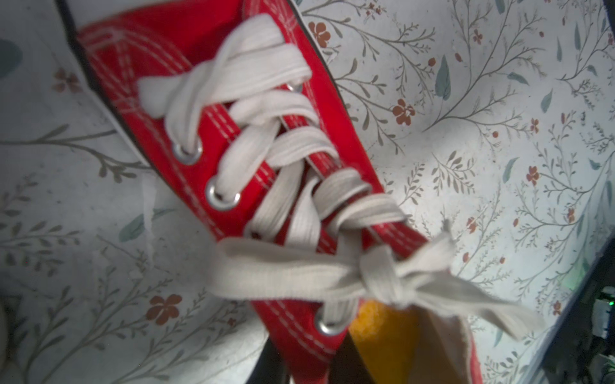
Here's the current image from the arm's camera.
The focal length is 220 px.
The camera's distance to pixel column 179, row 159 comes out to 7 centimeters.
Along the depth axis, pixel column 522, row 63 lies beyond pixel column 291, row 302 by 14 centimeters.
From where the picture was taken, pixel column 494, row 178 is about 19 centimeters away.
From pixel column 291, row 302 to pixel column 179, row 159 it is 5 centimeters.
The segment joining pixel column 354, row 76 and pixel column 522, row 63 has a length of 19 centimeters.
The distance between the lens and pixel column 242, row 51 is 7 centimeters.
Measured from the camera, pixel column 176, row 246 is 10 centimeters away.
Pixel column 354, row 76 lies at roughly 14 centimeters from the camera.
